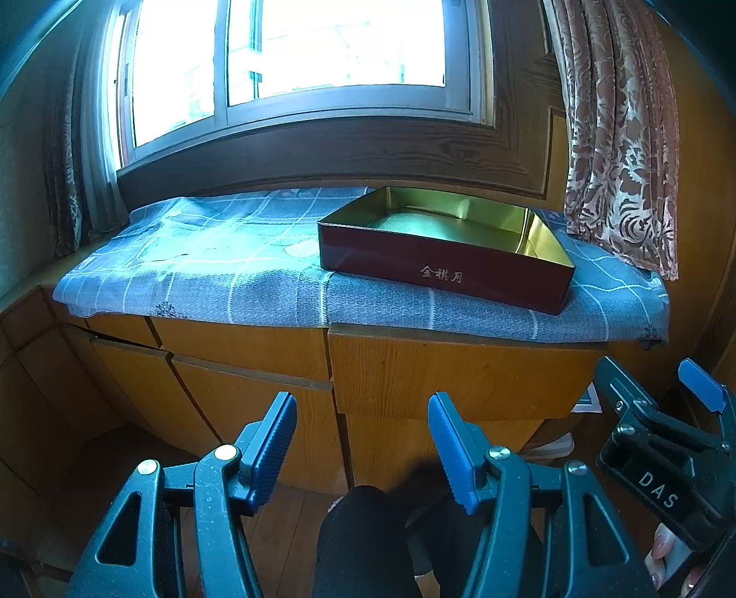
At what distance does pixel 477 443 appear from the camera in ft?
0.261

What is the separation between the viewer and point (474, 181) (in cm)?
57.8

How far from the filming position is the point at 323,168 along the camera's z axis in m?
0.626

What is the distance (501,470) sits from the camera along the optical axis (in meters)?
0.066

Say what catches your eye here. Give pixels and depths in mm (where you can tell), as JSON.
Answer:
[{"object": "low wooden cabinet", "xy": [460, 377], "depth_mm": 284}, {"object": "blue checked cloth", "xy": [221, 276], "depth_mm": 308}, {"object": "big bright window", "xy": [295, 60]}]

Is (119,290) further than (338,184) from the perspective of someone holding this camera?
No

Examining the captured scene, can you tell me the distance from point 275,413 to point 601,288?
1.320 feet

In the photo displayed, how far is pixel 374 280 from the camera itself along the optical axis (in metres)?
0.287

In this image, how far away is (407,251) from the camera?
0.868ft

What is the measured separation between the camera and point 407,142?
21.95 inches

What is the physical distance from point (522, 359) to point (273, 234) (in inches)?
15.31

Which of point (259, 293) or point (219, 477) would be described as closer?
point (219, 477)

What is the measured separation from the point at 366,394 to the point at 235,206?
0.526 meters

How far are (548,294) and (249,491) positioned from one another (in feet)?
0.926

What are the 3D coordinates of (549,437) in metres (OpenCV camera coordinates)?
(0.404, 0.251, 0.488)

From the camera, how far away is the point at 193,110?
637 mm

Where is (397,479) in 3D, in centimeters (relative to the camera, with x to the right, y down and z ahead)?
(7.4, 34.0, 55.1)
